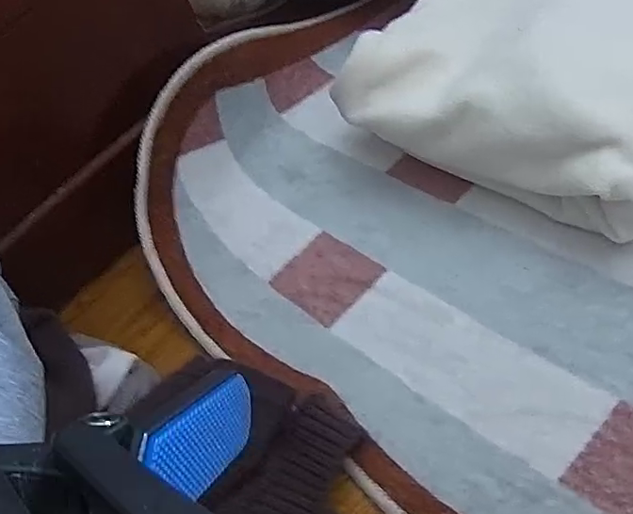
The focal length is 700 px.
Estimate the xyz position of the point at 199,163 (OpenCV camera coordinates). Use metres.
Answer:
(-0.090, -0.070, 0.530)

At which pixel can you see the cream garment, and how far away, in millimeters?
(587, 83), 381 millimeters

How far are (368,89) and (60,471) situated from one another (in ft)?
1.345

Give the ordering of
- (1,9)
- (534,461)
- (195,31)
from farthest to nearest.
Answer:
(195,31), (1,9), (534,461)

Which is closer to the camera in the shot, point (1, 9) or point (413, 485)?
point (413, 485)

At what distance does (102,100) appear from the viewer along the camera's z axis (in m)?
0.519

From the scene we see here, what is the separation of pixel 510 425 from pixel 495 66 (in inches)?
8.93

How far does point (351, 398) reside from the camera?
0.383 metres

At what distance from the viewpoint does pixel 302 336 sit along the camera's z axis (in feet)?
1.386

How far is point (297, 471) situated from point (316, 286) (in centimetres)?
13.9

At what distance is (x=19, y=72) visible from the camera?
468 mm

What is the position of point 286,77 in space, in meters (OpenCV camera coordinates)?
(-0.028, -0.153, 0.599)

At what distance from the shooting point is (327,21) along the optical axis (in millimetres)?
629

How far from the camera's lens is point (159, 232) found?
486 millimetres

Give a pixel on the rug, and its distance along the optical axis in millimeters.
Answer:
[502, 346], 371 millimeters

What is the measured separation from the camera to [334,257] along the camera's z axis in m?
0.457

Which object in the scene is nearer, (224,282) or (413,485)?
(413,485)

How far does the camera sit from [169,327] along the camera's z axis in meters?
0.471

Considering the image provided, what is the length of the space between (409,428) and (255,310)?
5.38 inches
